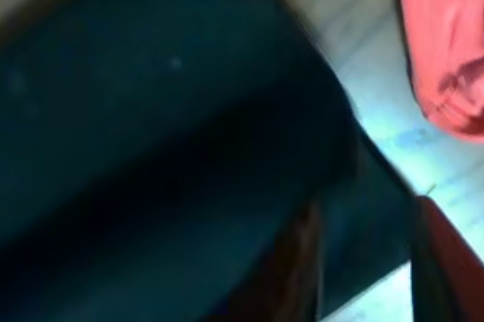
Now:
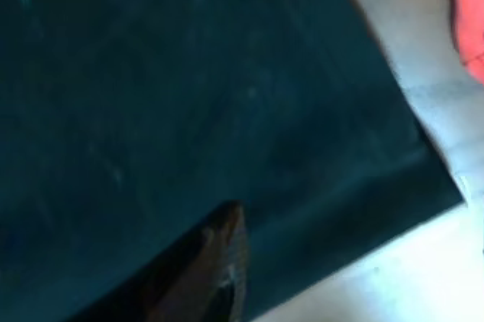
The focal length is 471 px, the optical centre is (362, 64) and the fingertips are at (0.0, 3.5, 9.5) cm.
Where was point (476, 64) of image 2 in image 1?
[436, 114]
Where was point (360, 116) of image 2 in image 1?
[336, 163]
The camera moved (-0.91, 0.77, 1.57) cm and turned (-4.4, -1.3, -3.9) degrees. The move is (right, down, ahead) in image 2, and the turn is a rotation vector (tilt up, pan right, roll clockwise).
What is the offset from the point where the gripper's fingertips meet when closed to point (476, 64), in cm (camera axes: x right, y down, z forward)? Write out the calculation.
Same point in image 1: (436, 114)
Lens distortion: small
With the camera's turn undone = (436, 114) rotated by (4.4, 1.3, 3.9) degrees = (444, 83)
Disparity in x = 444 − 476 = -32 px
Pixels from centre = 444 − 362 = 82 px
Depth = (focal length × move right − pixels from centre × move ahead) / disparity = (471 × (-0.91) − 82 × 1.57) / (-32) = (-428.61 − 128.74) / (-32) = -557.35 / (-32) = 17.4 cm
Right of the camera = (x − centre x) × depth / focal length = (476 − 362) × 17.4 / 471 = 4.2 cm
Down from the camera = (y − centre y) × depth / focal length = (64 − 64) × 17.4 / 471 = 0.0 cm
Offset = (right, down, depth) − fingertips = (4.2, 0.0, 17.4) − (0.0, 3.5, 9.5) = (4.2, -3.5, 7.9) cm
Between the fingers? no
